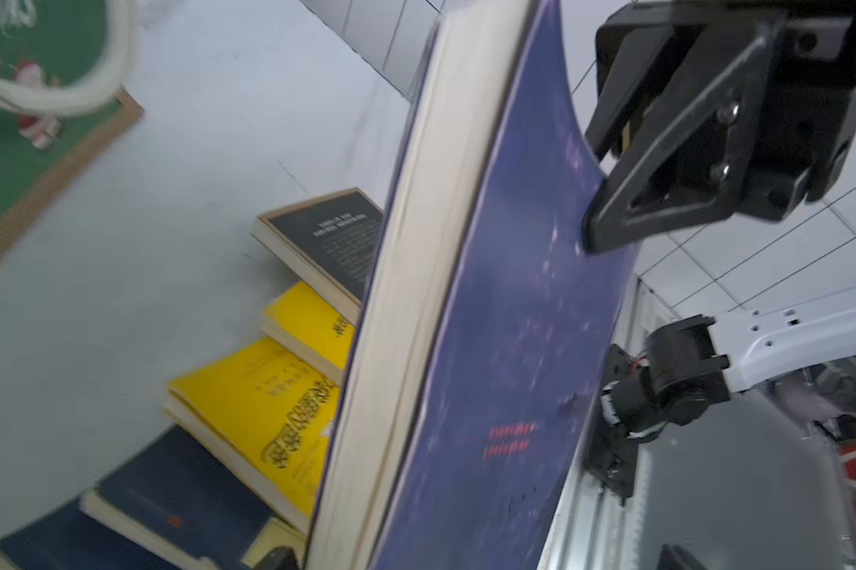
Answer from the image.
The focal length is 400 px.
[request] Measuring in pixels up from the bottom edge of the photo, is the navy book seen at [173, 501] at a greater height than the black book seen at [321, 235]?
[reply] no
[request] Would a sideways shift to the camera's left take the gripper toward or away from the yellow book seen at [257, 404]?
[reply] toward
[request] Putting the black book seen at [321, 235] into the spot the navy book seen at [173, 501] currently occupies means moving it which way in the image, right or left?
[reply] left
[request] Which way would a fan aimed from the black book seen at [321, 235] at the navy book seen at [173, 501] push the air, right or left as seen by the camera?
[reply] left
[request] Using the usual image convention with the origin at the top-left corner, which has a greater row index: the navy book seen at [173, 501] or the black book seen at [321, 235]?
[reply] the navy book
